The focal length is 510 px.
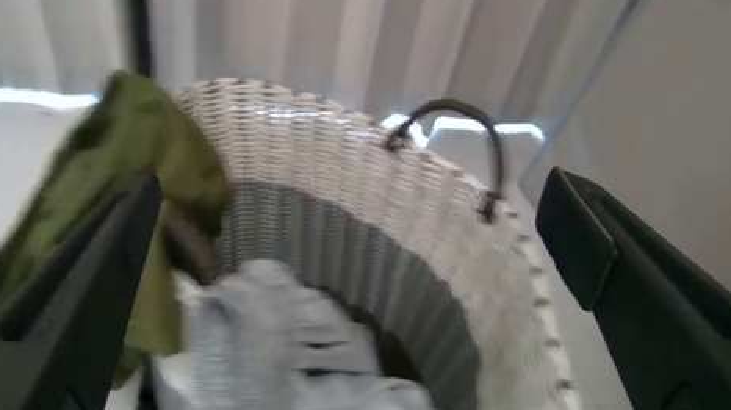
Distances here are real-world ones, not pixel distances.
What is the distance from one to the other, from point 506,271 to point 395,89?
90.7 cm

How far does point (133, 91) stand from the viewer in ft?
1.180

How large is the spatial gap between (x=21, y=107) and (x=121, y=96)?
3.373 ft

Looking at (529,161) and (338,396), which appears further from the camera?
(529,161)

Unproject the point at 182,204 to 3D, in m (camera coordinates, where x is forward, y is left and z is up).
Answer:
(0.388, 0.145, 0.000)

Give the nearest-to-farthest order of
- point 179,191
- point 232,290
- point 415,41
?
point 232,290 < point 179,191 < point 415,41

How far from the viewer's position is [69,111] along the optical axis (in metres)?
1.163

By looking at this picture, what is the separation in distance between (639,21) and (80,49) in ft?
3.991

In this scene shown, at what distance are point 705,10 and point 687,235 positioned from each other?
0.406 meters

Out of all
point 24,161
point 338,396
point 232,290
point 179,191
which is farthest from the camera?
point 24,161

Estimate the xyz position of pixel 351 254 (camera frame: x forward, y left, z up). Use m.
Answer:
(0.697, 0.021, -0.067)

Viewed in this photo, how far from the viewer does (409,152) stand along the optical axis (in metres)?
0.554

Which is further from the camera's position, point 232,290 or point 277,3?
point 277,3

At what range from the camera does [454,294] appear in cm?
56.1

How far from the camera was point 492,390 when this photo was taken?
48.6 centimetres

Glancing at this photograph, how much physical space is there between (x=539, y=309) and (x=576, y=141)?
865mm

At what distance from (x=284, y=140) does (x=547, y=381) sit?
1.373 feet

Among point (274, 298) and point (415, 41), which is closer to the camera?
point (274, 298)

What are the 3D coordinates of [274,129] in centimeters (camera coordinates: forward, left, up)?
(65.3, 11.9, 9.9)

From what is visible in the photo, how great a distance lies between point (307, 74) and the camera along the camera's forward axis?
1266 millimetres

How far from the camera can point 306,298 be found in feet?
0.959

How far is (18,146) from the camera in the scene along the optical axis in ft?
3.460

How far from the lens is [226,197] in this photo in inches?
17.20
